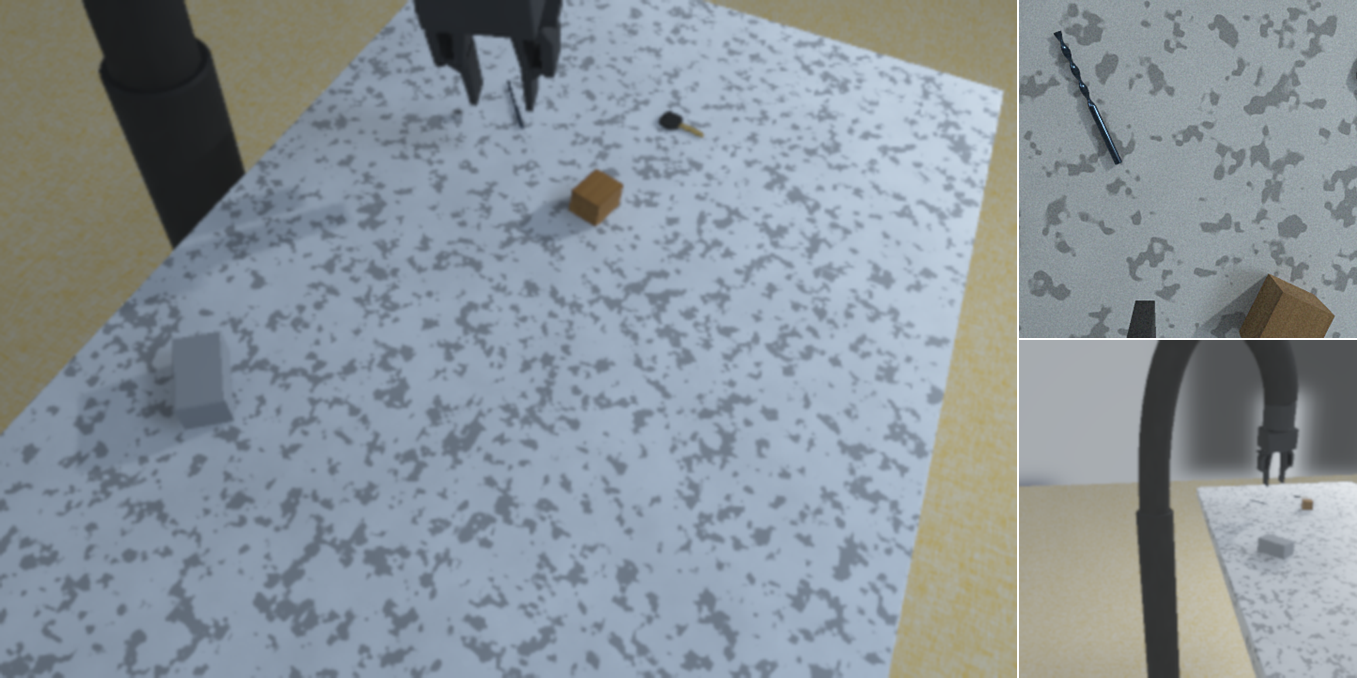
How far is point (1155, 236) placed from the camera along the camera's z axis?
0.18 m

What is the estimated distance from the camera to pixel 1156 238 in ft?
0.58

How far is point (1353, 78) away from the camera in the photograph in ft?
0.58

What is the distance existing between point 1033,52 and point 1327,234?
0.15 metres

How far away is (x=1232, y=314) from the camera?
0.600 feet

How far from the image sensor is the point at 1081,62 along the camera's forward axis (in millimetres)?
168

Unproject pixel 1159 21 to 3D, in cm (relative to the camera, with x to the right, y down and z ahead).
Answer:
(-1.2, -6.3, 16.9)

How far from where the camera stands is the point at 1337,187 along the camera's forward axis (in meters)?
0.18

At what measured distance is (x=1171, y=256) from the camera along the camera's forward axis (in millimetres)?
178

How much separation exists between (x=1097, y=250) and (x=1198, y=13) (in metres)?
0.11

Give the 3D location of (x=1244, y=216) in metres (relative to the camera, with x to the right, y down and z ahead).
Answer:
(0.026, 0.022, 0.179)

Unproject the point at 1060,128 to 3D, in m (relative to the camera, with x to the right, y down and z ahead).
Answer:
(-0.054, -0.017, 0.170)

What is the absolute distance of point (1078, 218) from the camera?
0.17m

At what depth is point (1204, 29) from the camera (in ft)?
0.56
